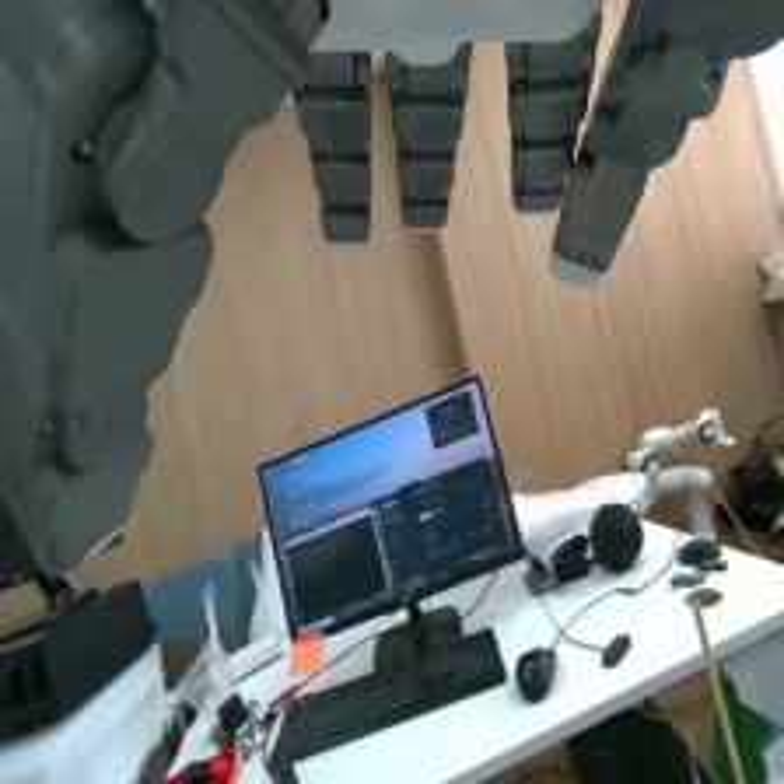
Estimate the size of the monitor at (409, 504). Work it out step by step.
Actual size ≈ 53.0 cm
Opposite edges: (276, 555), (502, 469)
Size in the image = √((502 − 276)² + (555 − 469)²) = 242 px
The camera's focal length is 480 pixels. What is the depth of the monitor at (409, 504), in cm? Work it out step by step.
Depth = focal length × actual size ÷ size in the image = 480 × 53.0 ÷ 242 = 105.1 cm
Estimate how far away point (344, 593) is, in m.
1.066
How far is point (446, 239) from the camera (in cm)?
269.4
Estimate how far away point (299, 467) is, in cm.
111.3
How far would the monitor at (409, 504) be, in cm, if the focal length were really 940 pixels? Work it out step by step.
Depth = focal length × actual size ÷ size in the image = 940 × 53.0 ÷ 242 = 205.9 cm
